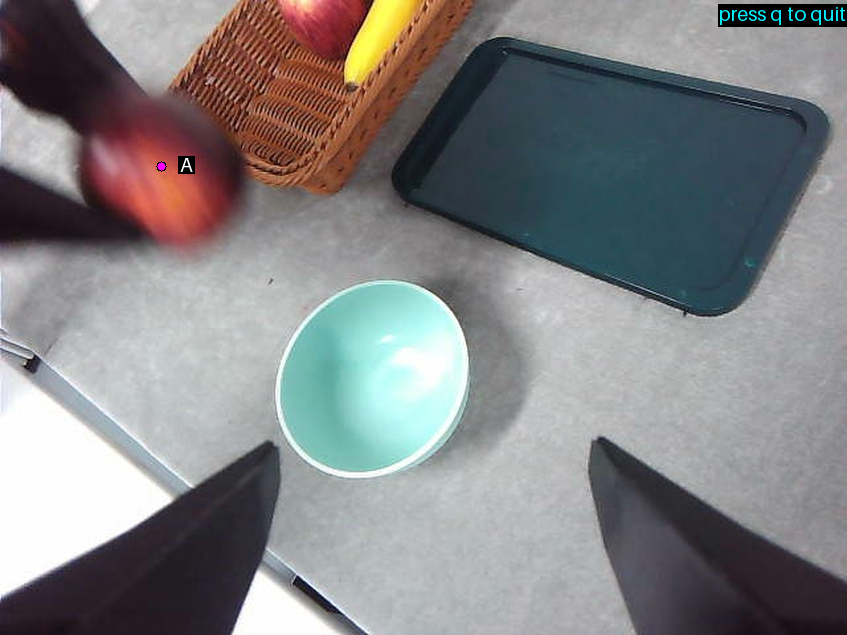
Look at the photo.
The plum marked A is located 13.0 cm from the end effector's fingertips.
